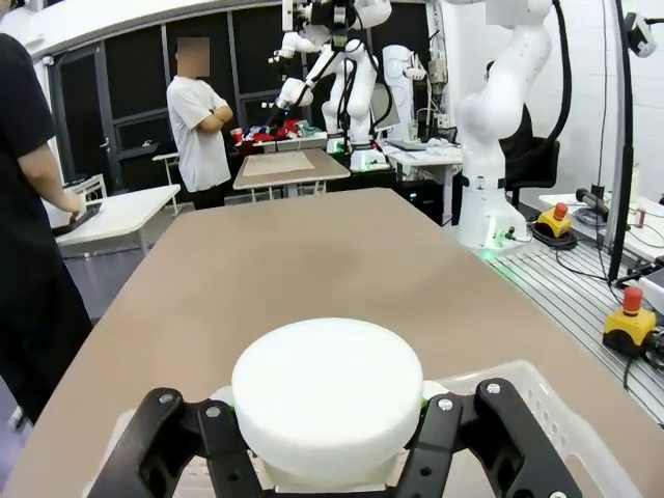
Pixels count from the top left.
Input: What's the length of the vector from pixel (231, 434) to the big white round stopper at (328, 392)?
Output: Approx. 0.030 m.
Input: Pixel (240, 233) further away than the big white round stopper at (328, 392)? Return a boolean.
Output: True
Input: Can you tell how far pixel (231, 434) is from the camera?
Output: Approx. 0.092 m.
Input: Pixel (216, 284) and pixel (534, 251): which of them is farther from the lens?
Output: Pixel (534, 251).
